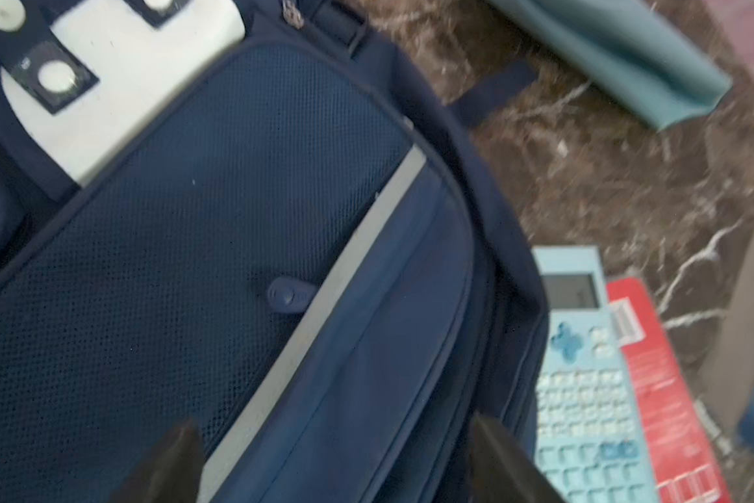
Query: For the longest reach from an image edge to the calculator, should the arm enter from the right or left edge?
Result: Left
Query: If you push the calculator sideways from its left side, as seen from the camera, does it move away from the gripper or toward the gripper?
Result: Away from the gripper
